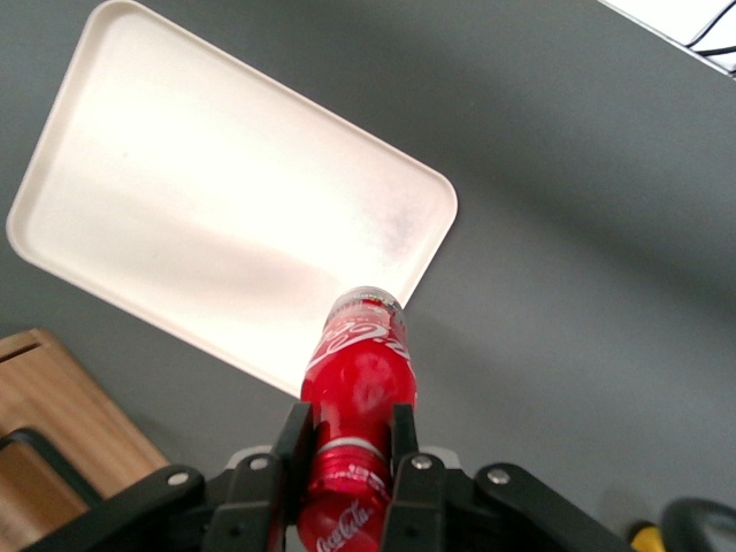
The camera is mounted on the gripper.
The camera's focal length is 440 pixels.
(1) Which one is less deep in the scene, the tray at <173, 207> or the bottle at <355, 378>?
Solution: bottle
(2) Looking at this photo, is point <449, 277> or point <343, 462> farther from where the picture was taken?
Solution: point <449, 277>
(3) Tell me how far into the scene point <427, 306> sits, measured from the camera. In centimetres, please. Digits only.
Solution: 45.5
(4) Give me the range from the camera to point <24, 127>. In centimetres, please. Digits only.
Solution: 41.7
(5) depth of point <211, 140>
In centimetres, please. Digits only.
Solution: 42.2
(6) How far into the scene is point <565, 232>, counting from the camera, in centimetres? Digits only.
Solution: 44.4
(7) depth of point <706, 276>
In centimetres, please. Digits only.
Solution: 45.5
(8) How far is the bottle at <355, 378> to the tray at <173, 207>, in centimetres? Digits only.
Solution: 34.6
